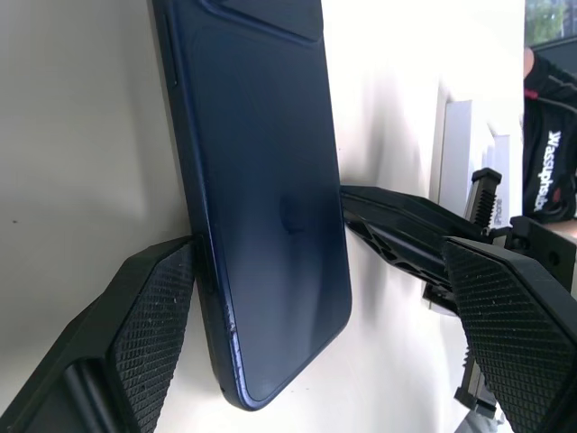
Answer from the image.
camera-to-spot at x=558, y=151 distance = 92 cm
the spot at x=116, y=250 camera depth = 9 cm
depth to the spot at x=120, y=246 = 9 cm
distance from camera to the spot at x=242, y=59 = 10 cm
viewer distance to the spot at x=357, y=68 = 17 cm
